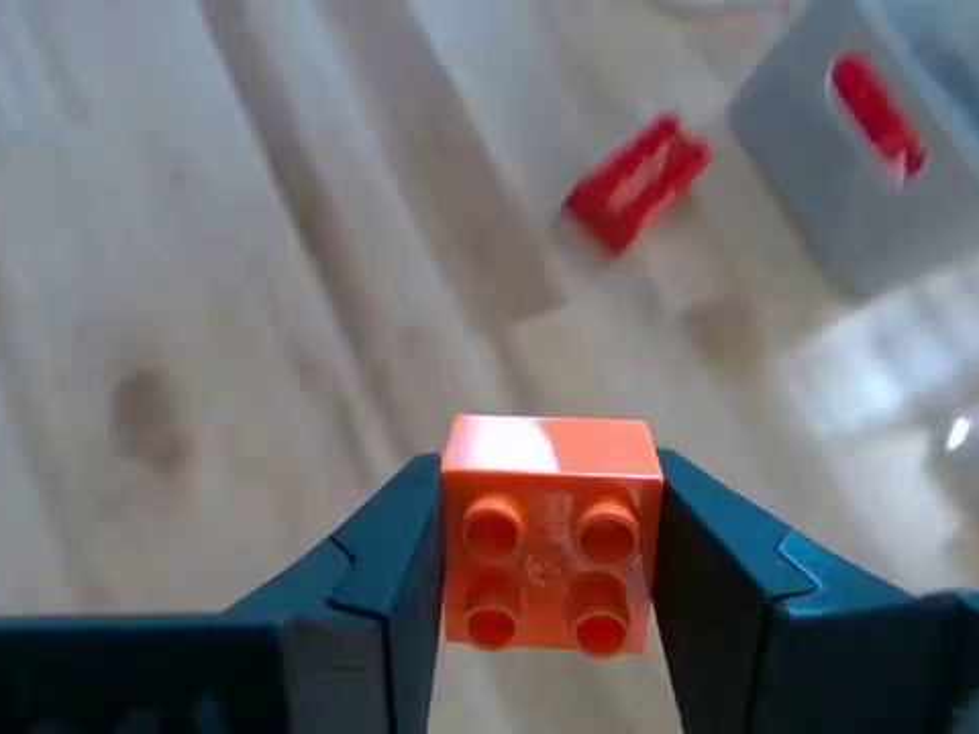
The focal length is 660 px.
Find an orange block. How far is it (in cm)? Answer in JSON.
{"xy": [553, 535], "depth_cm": 9.5}
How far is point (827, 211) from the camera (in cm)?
29.6
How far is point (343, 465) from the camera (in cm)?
21.0
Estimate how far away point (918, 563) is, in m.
0.269
